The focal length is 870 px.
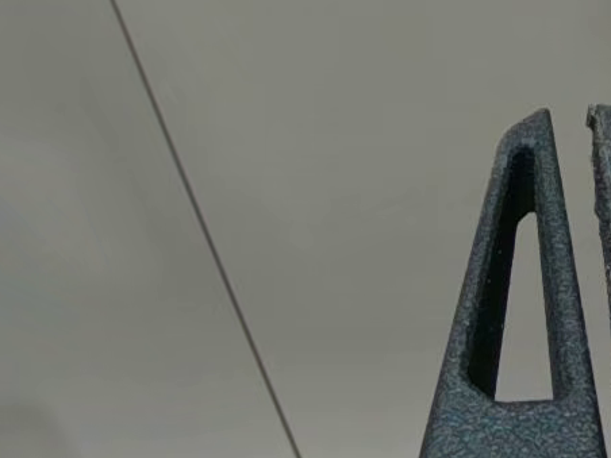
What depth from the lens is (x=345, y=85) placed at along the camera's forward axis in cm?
40.0

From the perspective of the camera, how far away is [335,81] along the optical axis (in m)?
0.400

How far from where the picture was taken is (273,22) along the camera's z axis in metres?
0.383

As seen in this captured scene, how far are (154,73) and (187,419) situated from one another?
30.3 cm

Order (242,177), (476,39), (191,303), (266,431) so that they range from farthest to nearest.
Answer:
1. (266,431)
2. (191,303)
3. (242,177)
4. (476,39)

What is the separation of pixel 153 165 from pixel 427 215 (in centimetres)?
13.9

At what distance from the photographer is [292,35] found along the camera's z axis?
386 millimetres

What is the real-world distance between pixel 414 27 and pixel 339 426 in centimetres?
33.4

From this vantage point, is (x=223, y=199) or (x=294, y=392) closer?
(x=223, y=199)

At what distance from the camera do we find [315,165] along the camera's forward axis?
0.440 m

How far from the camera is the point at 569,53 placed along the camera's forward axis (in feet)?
1.181

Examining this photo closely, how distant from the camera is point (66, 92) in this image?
43.8 centimetres

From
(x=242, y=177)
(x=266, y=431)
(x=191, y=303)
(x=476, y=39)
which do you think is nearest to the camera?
(x=476, y=39)

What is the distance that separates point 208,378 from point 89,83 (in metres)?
0.240

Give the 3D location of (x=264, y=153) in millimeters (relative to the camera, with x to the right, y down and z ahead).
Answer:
(-18, -37, 442)

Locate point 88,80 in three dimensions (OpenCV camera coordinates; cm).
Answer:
(-9.6, -6.9, 43.0)

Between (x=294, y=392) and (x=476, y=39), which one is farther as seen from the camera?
(x=294, y=392)

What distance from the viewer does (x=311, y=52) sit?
390 mm

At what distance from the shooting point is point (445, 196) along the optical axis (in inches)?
17.24

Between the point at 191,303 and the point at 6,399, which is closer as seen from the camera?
the point at 191,303

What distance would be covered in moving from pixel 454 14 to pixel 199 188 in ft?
0.568

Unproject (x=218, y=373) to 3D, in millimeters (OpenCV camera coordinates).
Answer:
(-52, 92, 594)

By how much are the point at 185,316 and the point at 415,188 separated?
0.183 metres
